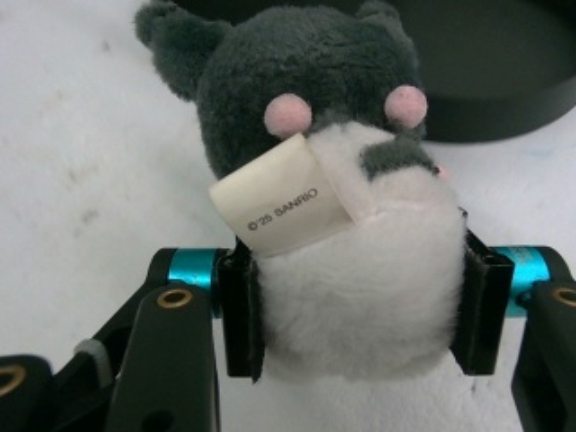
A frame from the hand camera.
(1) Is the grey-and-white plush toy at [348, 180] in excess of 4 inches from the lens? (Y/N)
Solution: N
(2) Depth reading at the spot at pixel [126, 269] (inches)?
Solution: ~7.2 inches
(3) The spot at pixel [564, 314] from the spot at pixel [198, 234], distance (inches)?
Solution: ~5.9 inches
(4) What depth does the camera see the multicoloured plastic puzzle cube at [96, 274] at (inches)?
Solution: not found
